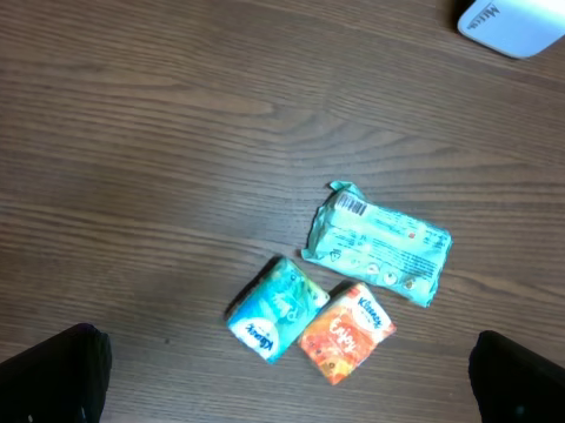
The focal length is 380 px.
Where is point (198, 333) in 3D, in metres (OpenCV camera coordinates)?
(-0.072, 0.104, 0.326)

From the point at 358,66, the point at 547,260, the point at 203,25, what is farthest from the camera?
the point at 547,260

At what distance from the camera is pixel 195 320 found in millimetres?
326

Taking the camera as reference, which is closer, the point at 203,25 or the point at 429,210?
the point at 203,25

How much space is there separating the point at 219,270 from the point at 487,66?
331 millimetres

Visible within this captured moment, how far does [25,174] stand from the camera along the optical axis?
30.8 cm

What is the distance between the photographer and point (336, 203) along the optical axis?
0.326m

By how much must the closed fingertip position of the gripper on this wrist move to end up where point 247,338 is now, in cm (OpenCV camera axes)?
(-2.8, 6.9, 21.2)

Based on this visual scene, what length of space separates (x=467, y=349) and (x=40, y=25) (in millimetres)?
479

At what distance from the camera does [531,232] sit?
1.254 feet

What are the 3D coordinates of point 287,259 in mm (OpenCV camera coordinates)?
(4, 40, 318)

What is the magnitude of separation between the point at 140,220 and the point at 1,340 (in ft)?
0.464

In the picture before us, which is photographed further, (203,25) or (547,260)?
(547,260)

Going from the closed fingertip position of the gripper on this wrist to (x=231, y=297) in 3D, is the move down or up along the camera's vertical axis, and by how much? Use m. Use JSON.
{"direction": "down", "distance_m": 0.041}

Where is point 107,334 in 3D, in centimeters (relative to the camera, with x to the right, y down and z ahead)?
(-14.4, 10.1, 31.4)

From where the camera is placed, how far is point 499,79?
0.382 meters

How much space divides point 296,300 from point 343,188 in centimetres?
10.6

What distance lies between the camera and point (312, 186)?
13.63 inches

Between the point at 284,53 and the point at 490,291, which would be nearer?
the point at 284,53

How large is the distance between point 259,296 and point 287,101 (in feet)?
0.569

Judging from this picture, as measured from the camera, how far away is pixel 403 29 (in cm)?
36.6

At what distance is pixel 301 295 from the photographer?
12.30 inches

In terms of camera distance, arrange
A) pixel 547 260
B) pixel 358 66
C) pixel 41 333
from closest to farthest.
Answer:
pixel 41 333
pixel 358 66
pixel 547 260

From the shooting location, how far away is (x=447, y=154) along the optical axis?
0.369m

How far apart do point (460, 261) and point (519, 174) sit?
11.0 centimetres

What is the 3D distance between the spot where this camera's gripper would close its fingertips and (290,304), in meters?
0.220

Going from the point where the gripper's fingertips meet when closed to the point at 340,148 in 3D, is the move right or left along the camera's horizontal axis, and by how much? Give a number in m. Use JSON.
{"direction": "right", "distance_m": 0.054}
